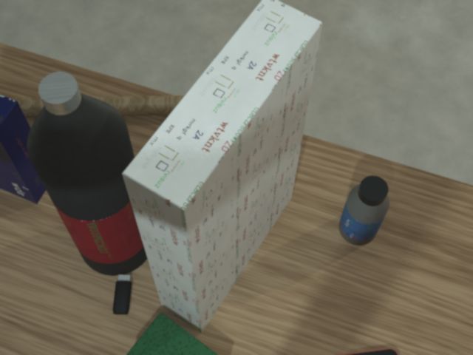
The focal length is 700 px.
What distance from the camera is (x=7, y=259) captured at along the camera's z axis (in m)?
0.80

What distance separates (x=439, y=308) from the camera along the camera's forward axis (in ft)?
2.56

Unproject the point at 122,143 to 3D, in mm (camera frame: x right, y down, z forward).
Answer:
(-98, -30, 600)

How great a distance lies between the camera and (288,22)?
0.55 m

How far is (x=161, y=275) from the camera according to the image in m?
0.66

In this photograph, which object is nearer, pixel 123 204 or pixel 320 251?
pixel 123 204

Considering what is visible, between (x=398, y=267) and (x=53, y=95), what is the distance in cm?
45.4

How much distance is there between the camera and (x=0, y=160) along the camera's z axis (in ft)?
2.47

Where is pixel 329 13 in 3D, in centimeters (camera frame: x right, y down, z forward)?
(24.1, -42.6, 181.0)

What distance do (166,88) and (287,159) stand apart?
1.04 m

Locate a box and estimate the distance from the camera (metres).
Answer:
[225, 161], 0.506 metres

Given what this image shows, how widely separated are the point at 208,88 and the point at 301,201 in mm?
346

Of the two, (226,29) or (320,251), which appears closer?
(320,251)

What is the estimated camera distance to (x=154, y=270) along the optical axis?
659mm

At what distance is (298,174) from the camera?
856mm

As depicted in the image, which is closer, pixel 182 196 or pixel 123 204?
pixel 182 196

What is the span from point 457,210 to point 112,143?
449 mm

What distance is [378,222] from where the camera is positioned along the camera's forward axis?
0.76 meters
